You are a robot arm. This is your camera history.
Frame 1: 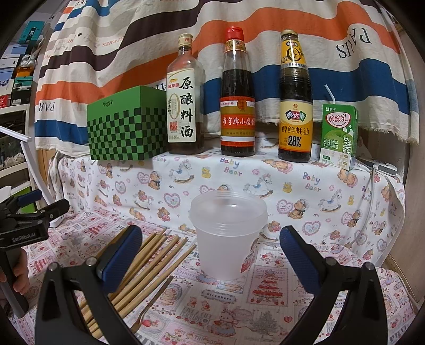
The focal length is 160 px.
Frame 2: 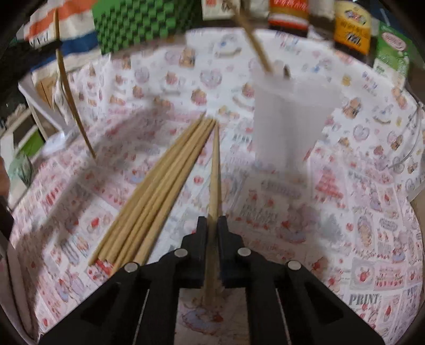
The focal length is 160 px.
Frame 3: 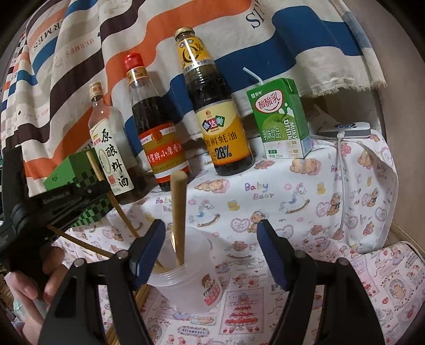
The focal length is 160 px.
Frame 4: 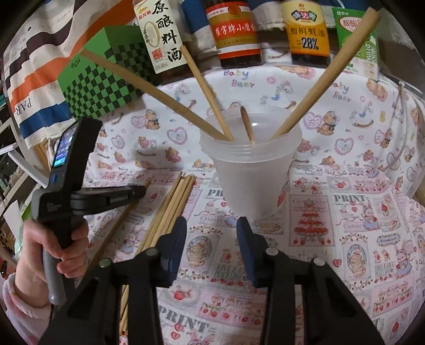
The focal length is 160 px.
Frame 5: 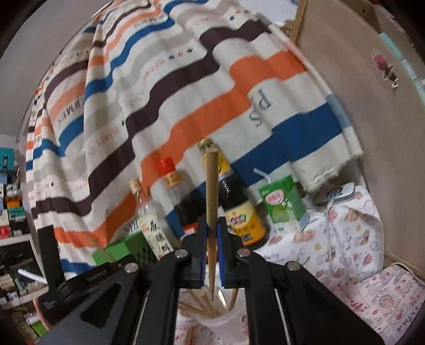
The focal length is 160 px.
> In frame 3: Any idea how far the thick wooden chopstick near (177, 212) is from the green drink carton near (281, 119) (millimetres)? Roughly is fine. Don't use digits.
one hundred seventy-eight millimetres
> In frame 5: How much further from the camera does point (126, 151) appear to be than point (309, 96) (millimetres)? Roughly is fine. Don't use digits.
two hundred one millimetres
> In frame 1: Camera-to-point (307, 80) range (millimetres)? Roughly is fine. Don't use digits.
one hundred ninety-three millimetres
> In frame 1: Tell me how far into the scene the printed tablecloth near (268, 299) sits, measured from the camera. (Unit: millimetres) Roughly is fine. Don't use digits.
one hundred fifty-three millimetres
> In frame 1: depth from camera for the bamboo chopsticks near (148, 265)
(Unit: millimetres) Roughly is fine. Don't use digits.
two hundred eight millimetres
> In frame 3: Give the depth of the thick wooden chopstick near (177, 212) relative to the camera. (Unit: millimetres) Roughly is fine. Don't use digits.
eighty-six millimetres
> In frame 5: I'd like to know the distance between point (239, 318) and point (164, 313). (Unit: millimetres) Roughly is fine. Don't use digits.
two hundred fifty-two millimetres
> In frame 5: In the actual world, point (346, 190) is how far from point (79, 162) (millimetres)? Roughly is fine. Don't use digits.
seven hundred seventy-two millimetres
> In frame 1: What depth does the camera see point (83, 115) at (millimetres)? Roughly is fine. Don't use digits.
three hundred twenty-seven millimetres
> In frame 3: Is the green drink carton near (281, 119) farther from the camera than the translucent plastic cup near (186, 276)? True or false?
true
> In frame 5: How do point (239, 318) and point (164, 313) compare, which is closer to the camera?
point (164, 313)
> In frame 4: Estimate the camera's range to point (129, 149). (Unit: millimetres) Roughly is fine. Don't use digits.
two hundred eighty-five millimetres
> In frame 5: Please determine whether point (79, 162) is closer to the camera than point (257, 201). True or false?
false
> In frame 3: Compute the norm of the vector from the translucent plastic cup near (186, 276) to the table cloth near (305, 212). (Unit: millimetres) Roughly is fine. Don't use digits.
one hundred eighty-four millimetres
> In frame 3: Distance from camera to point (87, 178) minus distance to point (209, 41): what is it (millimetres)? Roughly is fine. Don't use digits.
forty-two millimetres
